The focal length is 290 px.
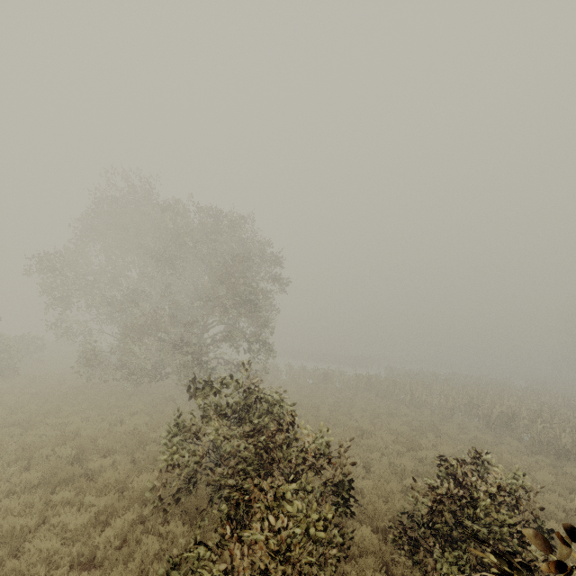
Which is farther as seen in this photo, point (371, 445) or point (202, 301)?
point (202, 301)

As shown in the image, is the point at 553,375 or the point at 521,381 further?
the point at 553,375

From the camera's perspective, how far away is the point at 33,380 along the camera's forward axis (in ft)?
59.6

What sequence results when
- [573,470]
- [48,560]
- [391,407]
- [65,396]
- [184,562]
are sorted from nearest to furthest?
[184,562] → [48,560] → [573,470] → [65,396] → [391,407]

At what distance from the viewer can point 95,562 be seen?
560 centimetres

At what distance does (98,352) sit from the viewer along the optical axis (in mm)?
18078

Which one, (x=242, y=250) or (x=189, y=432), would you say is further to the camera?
(x=242, y=250)

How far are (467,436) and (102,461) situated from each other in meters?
16.2

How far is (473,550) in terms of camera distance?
8.69 ft

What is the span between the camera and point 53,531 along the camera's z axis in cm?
605

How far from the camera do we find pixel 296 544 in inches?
135

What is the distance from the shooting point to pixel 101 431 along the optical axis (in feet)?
36.7

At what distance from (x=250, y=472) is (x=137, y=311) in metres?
13.5

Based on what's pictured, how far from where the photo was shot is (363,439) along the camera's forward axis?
1339 cm

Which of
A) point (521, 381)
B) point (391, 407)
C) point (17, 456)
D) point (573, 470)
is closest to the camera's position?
point (17, 456)

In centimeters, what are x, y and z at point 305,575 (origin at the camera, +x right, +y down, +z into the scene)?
(26, 433, 434)

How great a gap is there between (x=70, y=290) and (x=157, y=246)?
8.36 m

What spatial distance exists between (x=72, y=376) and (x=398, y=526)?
24490mm

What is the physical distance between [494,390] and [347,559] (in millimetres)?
29060

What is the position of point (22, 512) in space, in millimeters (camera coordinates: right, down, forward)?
(-5748, 4870, 6246)

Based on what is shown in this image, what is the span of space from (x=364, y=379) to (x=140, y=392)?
18643 mm

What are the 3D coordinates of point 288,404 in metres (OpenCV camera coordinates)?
(0.01, 2.88, 7.13)

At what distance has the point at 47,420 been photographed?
11.7m
